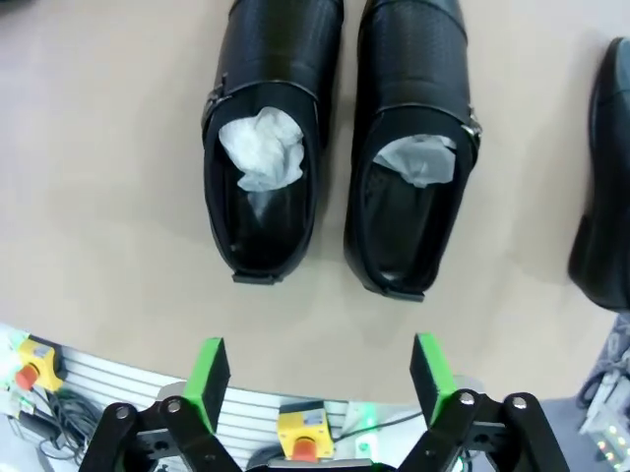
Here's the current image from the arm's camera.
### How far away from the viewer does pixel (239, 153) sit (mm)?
219 mm from the camera.

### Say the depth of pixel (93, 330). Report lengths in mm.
Approximately 335 mm.

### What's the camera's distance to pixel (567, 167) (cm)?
Looks like 28.0 cm.

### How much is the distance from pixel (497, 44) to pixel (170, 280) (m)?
About 0.366 m.

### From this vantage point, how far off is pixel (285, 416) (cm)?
It's roughly 50.3 cm from the lens.

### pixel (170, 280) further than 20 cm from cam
Yes.

